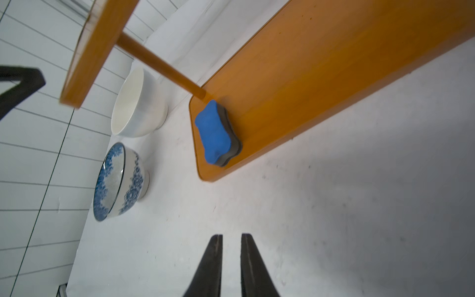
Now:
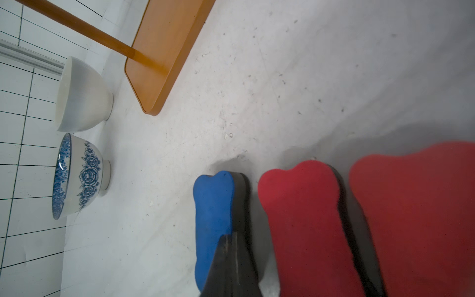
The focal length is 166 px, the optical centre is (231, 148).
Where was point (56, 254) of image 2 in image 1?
[82, 210]
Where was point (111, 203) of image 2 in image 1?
[142, 217]
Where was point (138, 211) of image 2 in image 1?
[167, 253]
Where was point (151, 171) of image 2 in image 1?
[189, 229]
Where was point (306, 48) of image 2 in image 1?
[403, 283]
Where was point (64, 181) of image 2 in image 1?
[107, 175]
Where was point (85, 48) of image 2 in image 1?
[150, 27]
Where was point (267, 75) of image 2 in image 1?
[345, 263]
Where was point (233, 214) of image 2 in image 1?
out of view
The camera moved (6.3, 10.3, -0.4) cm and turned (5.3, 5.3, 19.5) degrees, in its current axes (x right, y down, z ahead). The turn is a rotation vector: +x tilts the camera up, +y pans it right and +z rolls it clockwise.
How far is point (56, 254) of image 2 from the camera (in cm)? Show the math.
Same point in image 1: (82, 210)
Lens distortion: small, but non-square pixels can throw off triangulation
Depth ≈ 44.3 cm
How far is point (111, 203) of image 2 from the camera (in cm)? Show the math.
Same point in image 1: (142, 217)
Lens distortion: small
Without the rotation = (142, 217) rotated by (-5.3, -5.3, -19.5) degrees = (151, 272)
Parallax in y = 272 - 203 = 69 px
Pixels from centre = 272 - 148 = 124 px
Depth = (focal length · move down - pixels from centre · move ahead) / parallax = (166 · 10.3 - 124 · (-0.4)) / 69 = (1709.8 - (-49.6)) / 69 = 1759.4 / 69 = 25.5 cm
